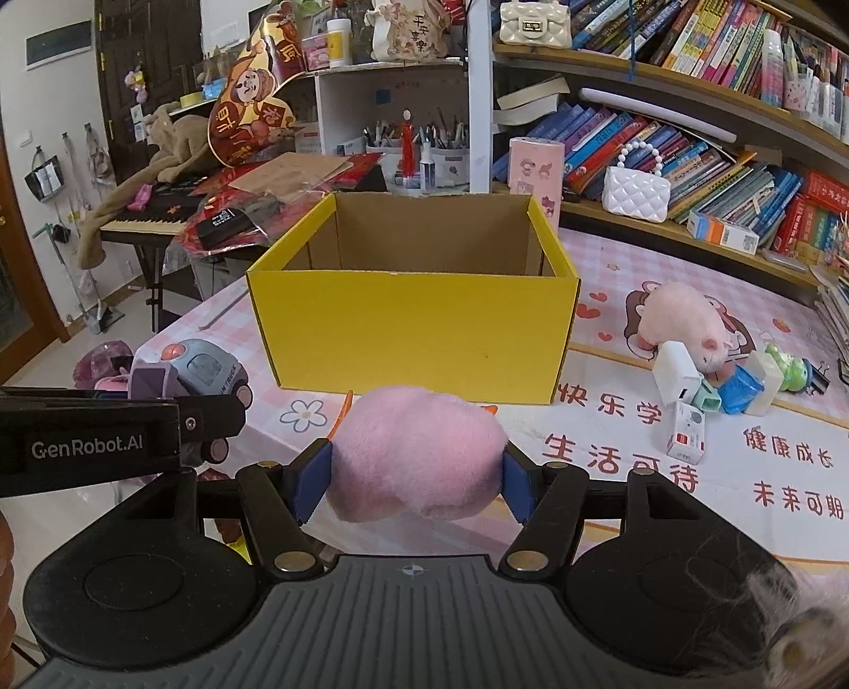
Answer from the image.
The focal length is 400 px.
Operator: Where should a highlight box go to cover the pink plush toy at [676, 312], right or left?
Options: left | right
Robot: right
Operator: Using clock directions with 12 straight ahead, is the pink plush toy nearer 3 o'clock or 9 o'clock for someone behind the camera facing the same way?
Options: 3 o'clock | 9 o'clock
Robot: 3 o'clock
